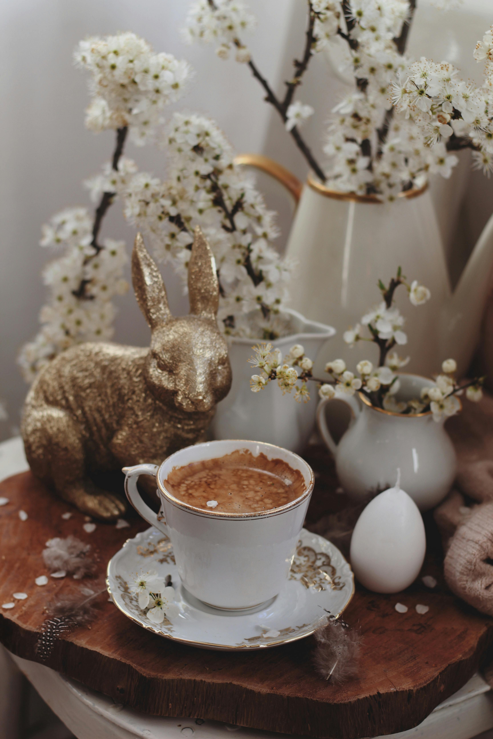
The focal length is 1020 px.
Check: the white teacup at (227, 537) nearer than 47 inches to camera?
Yes.
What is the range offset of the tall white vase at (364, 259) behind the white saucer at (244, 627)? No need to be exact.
~6 inches.
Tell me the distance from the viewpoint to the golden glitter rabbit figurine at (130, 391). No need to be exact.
~26 inches.
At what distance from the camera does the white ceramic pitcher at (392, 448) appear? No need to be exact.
~26 inches.
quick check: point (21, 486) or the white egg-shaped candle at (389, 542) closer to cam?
The white egg-shaped candle at (389, 542).
